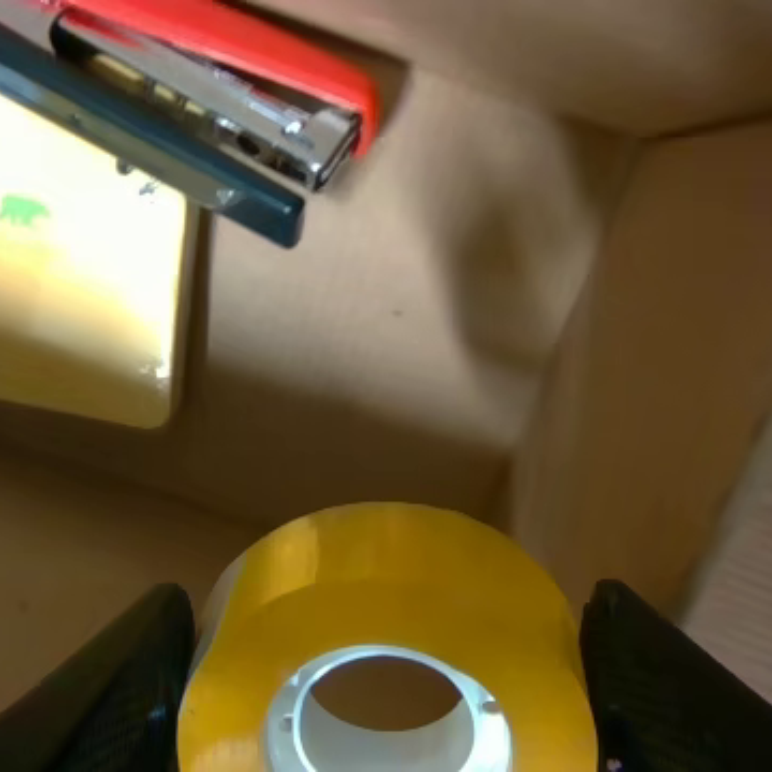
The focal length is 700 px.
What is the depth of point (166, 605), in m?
0.085
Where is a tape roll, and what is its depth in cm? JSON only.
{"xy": [380, 582], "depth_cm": 7.7}
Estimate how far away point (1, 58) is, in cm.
14.4
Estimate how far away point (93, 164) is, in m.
0.162
